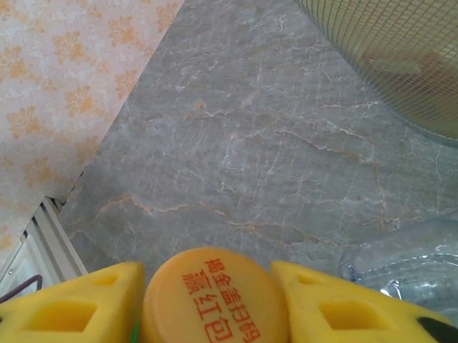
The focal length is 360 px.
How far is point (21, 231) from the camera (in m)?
0.642
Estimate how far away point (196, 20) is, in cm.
54.1
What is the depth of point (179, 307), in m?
0.071
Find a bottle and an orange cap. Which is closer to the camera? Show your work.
Bottle: pixel (438, 263), depth ≈ 19.9 cm
Orange cap: pixel (215, 311), depth ≈ 7.1 cm
Compare the depths: 7.1 < 19.9
Closer to the camera: orange cap
